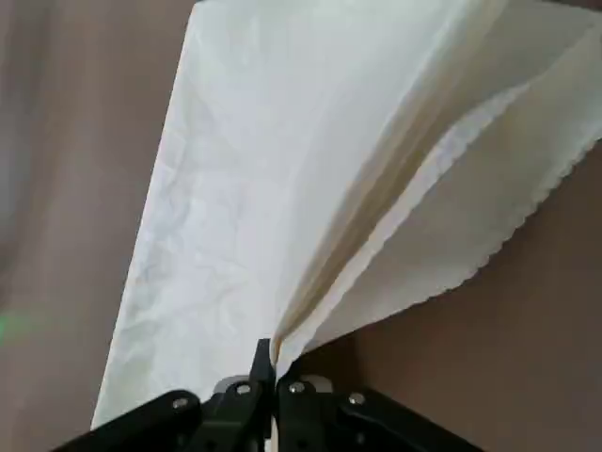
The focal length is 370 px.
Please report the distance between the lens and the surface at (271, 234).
Close to 28.0 cm.
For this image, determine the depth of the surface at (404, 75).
That's 19.7 cm.
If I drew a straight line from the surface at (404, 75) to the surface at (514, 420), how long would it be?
Around 18.4 cm.
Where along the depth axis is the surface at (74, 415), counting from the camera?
Its depth is about 46.1 cm.
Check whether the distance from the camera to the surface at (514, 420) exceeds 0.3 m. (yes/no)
no
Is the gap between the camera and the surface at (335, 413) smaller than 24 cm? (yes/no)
yes
